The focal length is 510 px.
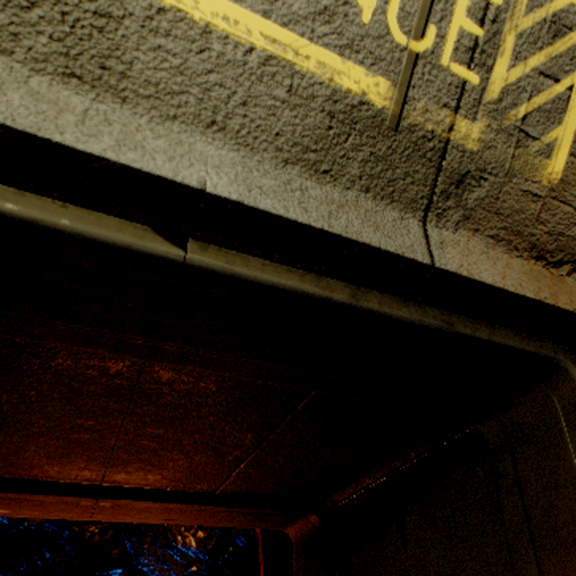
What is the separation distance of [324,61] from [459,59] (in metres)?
0.27

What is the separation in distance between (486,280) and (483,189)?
0.19 m

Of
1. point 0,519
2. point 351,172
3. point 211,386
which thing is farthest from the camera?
point 0,519

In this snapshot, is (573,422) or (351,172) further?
(573,422)

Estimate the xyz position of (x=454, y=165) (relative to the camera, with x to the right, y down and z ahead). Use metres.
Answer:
(0.34, -0.24, 1.01)

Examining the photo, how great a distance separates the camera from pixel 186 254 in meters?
0.88

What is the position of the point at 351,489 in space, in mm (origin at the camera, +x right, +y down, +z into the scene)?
(270, 849, 2024)

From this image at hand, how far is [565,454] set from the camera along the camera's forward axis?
3.59 ft

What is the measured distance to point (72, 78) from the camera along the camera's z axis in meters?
0.83

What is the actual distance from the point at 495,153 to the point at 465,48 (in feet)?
0.66

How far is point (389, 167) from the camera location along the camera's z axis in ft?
3.20

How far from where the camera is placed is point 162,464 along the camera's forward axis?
5.82ft

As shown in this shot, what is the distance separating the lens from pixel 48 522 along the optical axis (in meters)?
9.69

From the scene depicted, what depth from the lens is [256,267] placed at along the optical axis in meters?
0.92

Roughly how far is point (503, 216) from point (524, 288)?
16 centimetres

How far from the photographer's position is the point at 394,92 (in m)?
0.96

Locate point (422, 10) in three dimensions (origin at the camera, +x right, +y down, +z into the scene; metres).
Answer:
(0.25, -0.49, 0.96)

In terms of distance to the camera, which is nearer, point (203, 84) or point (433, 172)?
point (203, 84)

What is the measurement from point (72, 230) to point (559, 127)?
97cm

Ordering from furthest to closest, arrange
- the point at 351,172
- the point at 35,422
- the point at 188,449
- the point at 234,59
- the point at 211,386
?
the point at 188,449
the point at 35,422
the point at 211,386
the point at 351,172
the point at 234,59

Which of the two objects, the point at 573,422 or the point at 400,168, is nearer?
the point at 400,168

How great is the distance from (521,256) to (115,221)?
32.0 inches

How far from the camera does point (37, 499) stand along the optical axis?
1909 millimetres
